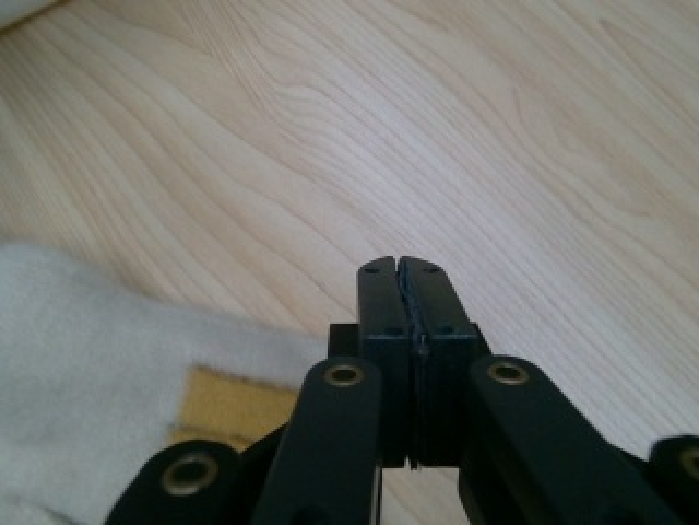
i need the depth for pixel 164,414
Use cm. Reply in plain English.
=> 14.8 cm or so.
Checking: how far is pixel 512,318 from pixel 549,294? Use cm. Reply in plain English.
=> My estimate is 1.7 cm.
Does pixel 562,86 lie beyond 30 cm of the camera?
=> No.
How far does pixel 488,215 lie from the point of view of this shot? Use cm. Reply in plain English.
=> Roughly 18.5 cm from the viewpoint.
